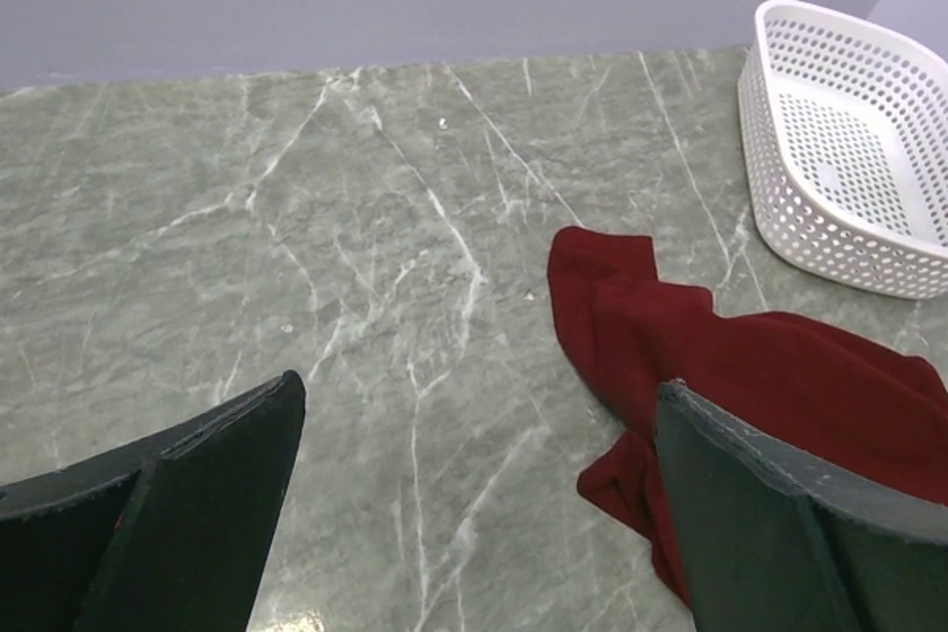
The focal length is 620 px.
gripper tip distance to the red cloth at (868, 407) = 309 millimetres
